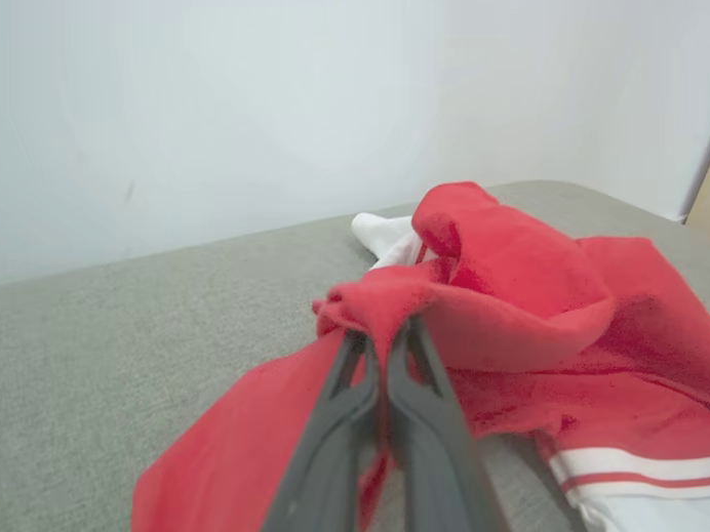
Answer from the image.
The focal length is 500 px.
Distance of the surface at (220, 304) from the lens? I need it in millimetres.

287 millimetres from the camera.

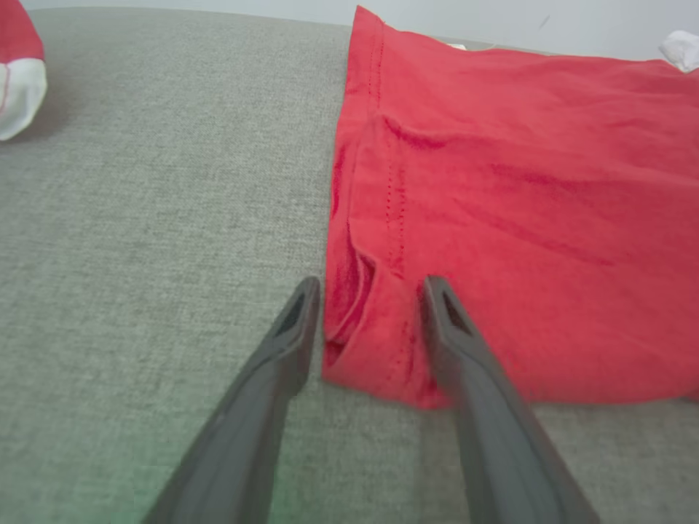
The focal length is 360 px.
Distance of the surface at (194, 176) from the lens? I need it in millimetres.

137 millimetres from the camera.

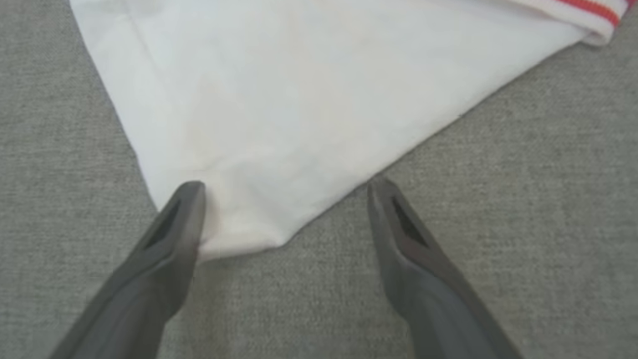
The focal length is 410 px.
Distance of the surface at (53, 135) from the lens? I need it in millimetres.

126 millimetres from the camera.

